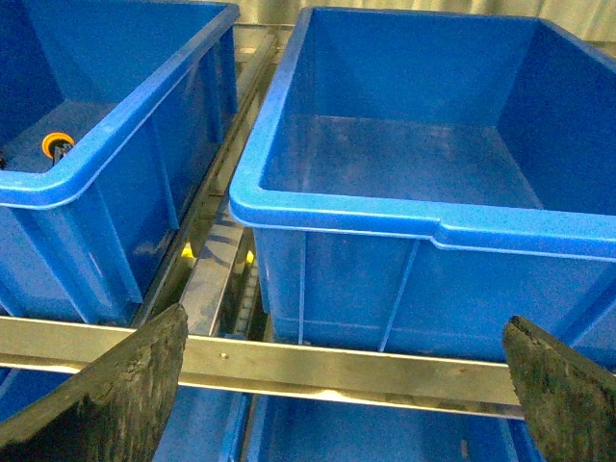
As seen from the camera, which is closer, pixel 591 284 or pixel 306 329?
pixel 591 284

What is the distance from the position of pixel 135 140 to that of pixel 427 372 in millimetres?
296

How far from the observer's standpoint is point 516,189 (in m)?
0.53

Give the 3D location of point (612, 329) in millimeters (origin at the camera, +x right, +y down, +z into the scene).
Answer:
(211, 65, 263)

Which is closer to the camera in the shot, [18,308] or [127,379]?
[127,379]

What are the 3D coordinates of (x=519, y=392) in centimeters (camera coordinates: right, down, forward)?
(5.1, 3.8, 9.2)

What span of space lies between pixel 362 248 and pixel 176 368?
0.15 meters

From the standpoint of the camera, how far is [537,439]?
8.8 centimetres

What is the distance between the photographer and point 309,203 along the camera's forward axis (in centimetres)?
20.9

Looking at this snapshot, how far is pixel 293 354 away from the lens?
0.30 meters

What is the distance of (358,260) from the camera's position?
239 mm

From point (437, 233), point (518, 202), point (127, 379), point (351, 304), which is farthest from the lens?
point (518, 202)

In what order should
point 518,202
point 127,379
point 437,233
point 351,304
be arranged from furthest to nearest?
point 518,202 → point 351,304 → point 437,233 → point 127,379

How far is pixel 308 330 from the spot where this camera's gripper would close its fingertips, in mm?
219

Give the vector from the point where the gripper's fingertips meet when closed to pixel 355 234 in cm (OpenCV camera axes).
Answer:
(1.8, -2.2, 11.9)

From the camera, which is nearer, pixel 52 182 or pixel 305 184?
pixel 52 182

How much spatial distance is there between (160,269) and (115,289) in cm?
6.5

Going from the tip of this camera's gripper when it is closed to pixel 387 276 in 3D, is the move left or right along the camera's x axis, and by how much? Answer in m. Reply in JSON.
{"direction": "right", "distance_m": 0.042}

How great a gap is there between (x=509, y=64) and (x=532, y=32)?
4.9cm

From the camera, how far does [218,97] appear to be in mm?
516

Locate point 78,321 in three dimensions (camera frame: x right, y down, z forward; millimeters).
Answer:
(-198, 74, 328)

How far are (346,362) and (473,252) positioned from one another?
14.1cm

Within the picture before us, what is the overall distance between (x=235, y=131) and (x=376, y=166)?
21.5cm

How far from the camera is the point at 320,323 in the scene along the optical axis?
30.3 centimetres

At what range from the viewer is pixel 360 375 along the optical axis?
1.034 ft

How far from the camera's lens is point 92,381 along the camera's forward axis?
0.07 m

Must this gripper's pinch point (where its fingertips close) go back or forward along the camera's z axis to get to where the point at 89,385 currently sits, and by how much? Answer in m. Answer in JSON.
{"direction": "back", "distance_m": 0.033}
